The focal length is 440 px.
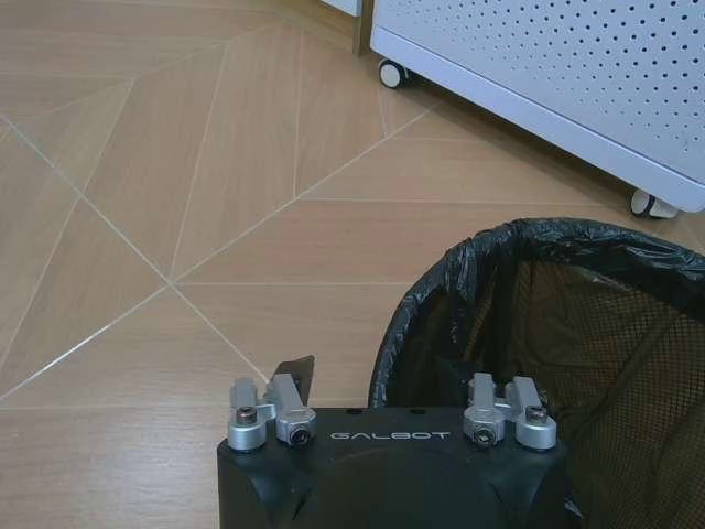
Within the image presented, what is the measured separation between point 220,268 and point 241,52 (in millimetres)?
500

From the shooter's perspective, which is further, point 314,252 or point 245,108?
point 245,108

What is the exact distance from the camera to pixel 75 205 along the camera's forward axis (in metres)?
0.581

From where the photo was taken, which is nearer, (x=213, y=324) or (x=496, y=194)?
(x=213, y=324)

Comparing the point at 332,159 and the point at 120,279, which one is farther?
the point at 332,159

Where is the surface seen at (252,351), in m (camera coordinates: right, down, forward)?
(-0.110, 0.086, 0.471)

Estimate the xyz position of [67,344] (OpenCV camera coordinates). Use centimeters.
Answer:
(-30.8, 7.8, 46.5)

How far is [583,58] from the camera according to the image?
1.754ft

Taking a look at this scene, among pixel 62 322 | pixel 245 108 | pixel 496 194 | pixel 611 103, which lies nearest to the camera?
pixel 62 322

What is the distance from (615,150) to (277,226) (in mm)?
460

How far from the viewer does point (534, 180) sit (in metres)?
0.661

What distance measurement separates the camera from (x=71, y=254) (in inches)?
21.00

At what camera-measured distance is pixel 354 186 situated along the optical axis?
626 mm

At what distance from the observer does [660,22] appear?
46.4 centimetres

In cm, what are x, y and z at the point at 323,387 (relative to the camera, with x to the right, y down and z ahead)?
(-3.2, 12.0, 45.3)

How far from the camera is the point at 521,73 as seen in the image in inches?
23.55

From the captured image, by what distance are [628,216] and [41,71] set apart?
3.239 feet

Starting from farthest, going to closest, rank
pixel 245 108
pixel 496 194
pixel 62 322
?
pixel 245 108 → pixel 496 194 → pixel 62 322

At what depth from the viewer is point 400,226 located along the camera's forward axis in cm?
58.5

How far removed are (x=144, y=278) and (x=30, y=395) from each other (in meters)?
0.162

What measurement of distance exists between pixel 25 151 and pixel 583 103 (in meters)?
0.791

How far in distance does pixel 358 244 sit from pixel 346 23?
58.7 cm

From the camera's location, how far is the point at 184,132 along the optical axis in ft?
2.211
